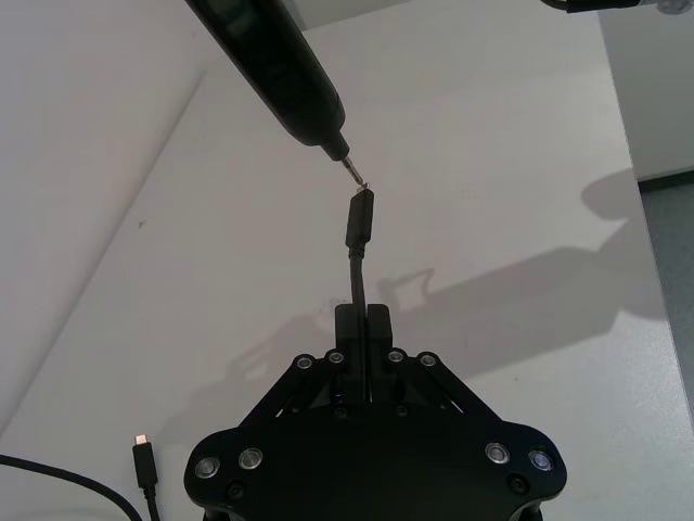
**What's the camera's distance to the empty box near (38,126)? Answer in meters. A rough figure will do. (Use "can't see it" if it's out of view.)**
can't see it

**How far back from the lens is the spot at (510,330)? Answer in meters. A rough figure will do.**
around 0.28 metres

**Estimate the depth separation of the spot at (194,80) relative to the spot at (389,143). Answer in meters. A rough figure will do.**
around 0.24 metres

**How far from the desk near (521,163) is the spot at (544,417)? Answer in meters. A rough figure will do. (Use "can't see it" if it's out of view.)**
around 0.24 metres

